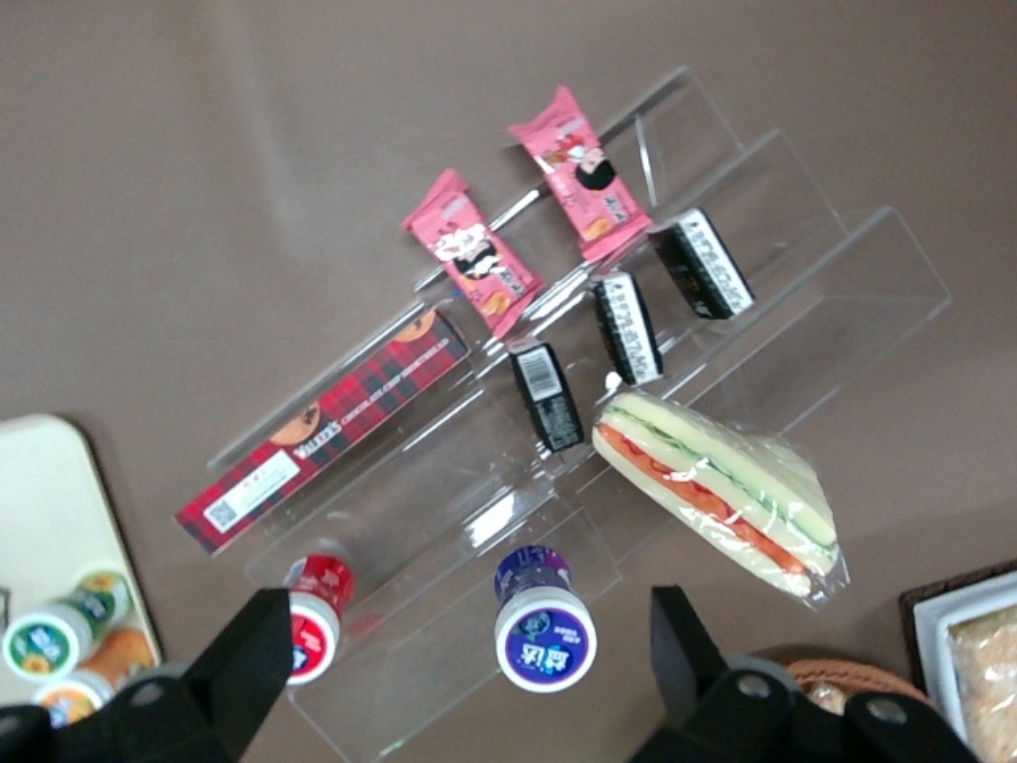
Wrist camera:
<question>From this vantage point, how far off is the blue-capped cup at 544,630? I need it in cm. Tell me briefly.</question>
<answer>It's roughly 32.8 centimeters from the lens.</answer>
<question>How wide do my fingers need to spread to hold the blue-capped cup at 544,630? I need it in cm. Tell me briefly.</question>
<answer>Maybe 5.1 centimeters.</answer>
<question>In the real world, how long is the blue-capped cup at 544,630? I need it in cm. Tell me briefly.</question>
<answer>I'd guess 9.2 centimeters.</answer>
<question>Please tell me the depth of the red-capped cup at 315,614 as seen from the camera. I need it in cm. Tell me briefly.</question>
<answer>I'd estimate 38.4 centimeters.</answer>
